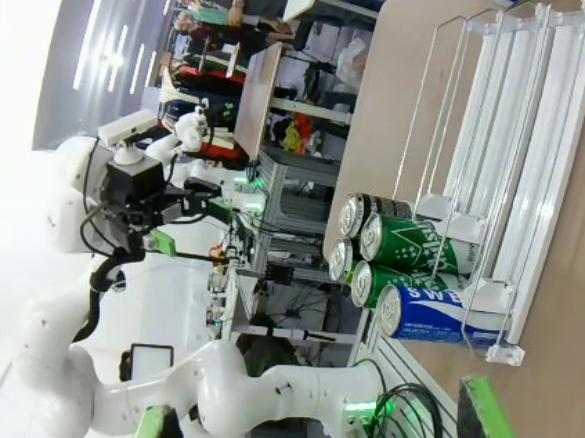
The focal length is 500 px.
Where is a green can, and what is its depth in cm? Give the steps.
Position in the image: (401, 243)
Endpoints: (415, 270), (423, 221)
Apparent size = √((423 − 415)² + (270 − 221)²) = 50 px
Actual size ≈ 5.5 cm
Depth = focal length × actual size / apparent size = 500 × 5.5 / 50 = 55.0 cm
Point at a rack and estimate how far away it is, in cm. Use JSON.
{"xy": [522, 102], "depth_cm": 53.6}
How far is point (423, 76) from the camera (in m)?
0.78
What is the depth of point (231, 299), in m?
2.65
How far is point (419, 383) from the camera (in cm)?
94.9
